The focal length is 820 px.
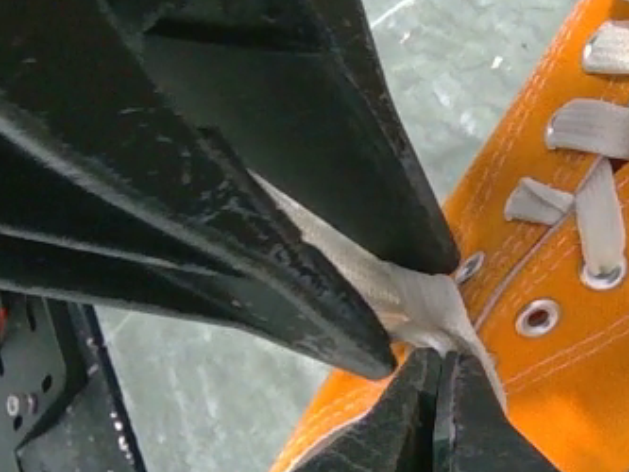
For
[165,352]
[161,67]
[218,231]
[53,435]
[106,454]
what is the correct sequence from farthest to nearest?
1. [53,435]
2. [106,454]
3. [165,352]
4. [161,67]
5. [218,231]

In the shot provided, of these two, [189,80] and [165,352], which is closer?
[189,80]

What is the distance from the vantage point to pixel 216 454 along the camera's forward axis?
0.317 meters

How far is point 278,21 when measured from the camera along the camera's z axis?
125 millimetres

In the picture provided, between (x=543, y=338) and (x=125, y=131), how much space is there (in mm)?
95

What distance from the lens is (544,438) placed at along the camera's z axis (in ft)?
0.537

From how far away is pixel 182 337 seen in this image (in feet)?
1.115

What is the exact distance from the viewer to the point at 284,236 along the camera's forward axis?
124 millimetres

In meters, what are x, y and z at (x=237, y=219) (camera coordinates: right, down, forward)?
(-0.010, -0.002, 0.117)

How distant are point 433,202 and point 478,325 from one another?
2.8 centimetres

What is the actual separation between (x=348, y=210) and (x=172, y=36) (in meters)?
0.042

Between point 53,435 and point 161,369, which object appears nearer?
point 161,369

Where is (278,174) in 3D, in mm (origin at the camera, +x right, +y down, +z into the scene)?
(-6, -11, 156)

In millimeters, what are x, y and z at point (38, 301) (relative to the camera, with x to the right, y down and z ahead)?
(-124, 31, 407)

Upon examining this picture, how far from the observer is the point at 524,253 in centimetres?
15.5

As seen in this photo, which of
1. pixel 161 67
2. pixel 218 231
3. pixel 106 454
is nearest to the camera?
pixel 218 231

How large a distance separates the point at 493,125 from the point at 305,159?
99mm

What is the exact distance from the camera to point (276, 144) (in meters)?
0.149

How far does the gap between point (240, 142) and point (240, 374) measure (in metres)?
0.171

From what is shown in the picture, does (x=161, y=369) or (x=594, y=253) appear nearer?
(x=594, y=253)

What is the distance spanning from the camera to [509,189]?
0.168m

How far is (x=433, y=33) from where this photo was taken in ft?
0.819

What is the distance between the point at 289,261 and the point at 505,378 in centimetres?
6.4
